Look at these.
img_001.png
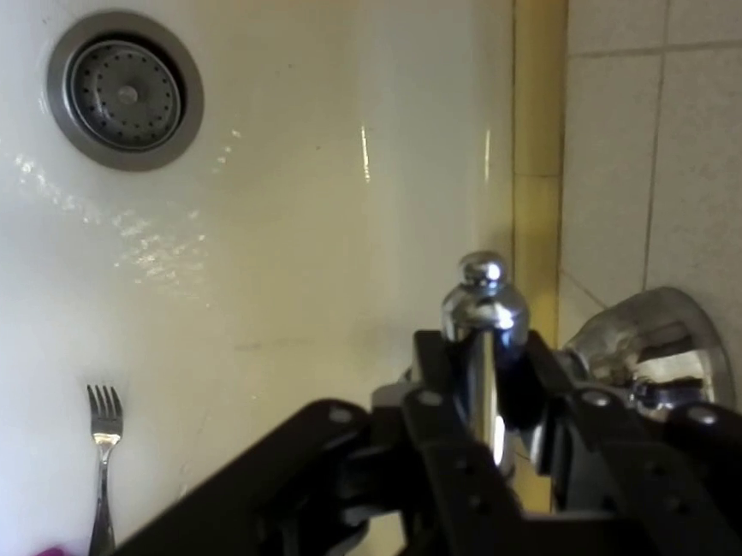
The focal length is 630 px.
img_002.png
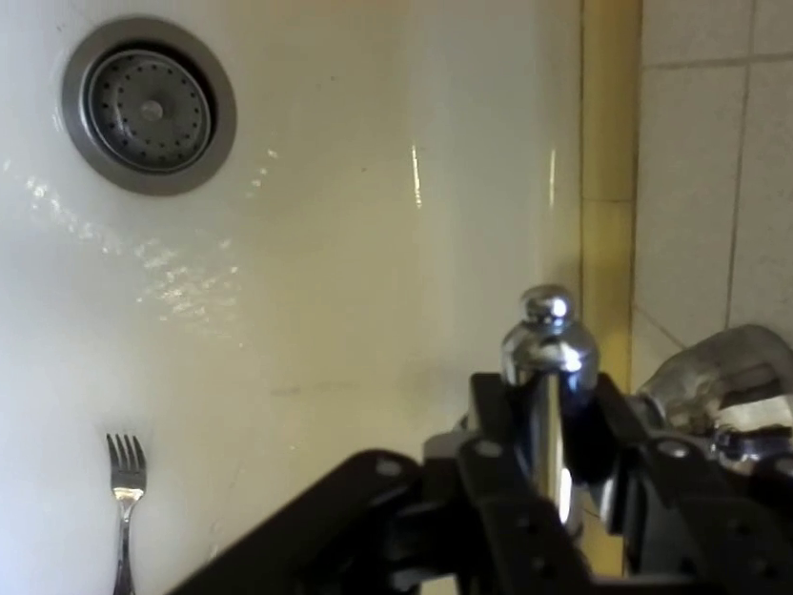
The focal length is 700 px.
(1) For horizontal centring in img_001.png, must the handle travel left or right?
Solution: right
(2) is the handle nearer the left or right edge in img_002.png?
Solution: left
